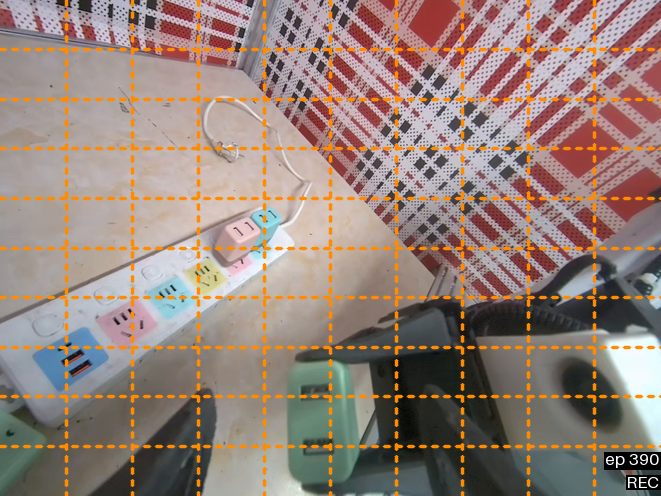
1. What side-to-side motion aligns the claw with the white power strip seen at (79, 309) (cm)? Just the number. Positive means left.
19.7
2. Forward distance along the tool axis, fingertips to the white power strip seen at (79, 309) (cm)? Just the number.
12.6
